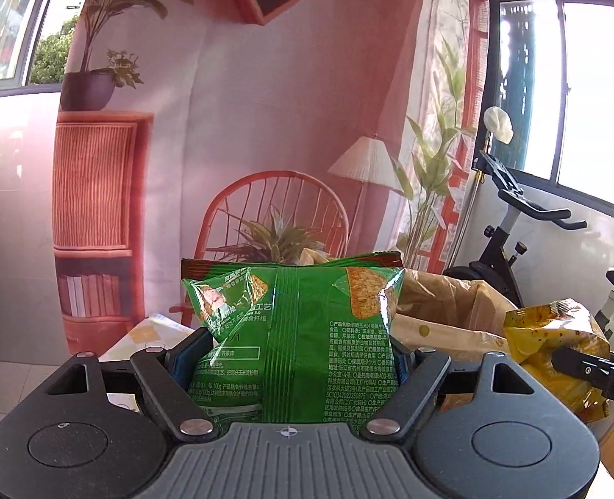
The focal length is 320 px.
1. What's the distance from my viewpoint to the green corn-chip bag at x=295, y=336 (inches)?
4.7
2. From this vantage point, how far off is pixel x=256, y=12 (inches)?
21.3
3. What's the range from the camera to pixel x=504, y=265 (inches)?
44.7
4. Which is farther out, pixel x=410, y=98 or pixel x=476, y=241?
pixel x=476, y=241
